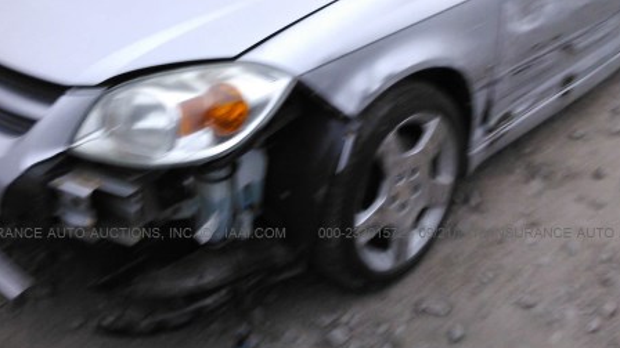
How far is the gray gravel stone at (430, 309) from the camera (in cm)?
275.8
